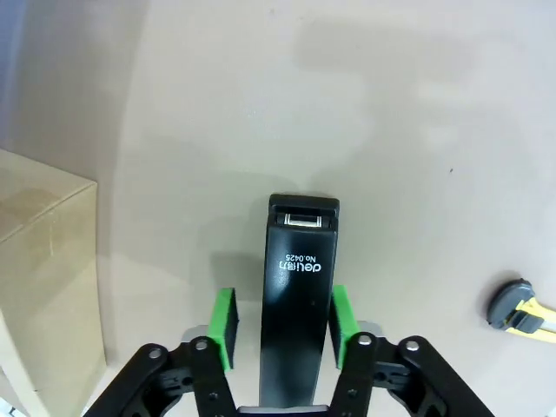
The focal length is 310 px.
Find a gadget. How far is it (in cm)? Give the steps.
Location: (301, 295)
Edges: (262, 299), (330, 304)
Span in the image = √((330 - 262)² + (304 - 299)²) = 68 px
Actual span ≈ 2.7 cm
Depth = focal length · actual span / span in the image = 310 · 2.7 / 68 = 12.3 cm
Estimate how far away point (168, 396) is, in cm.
9.3
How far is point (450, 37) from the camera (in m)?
0.107
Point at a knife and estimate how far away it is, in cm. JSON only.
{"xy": [519, 311], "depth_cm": 14.9}
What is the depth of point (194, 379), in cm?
8.5
